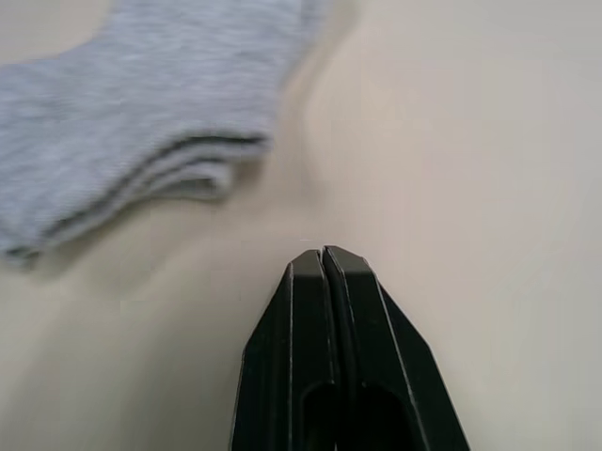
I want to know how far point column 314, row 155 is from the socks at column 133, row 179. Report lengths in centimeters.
5.5 centimeters or so.
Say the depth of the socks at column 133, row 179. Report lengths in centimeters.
I'd estimate 10.2 centimeters.
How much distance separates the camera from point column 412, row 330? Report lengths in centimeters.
I'd say 6.7 centimeters.
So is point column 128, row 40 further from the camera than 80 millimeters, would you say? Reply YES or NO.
YES
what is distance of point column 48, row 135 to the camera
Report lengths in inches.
4.2 inches from the camera.
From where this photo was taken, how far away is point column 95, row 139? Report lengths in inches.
It's 4.1 inches away.
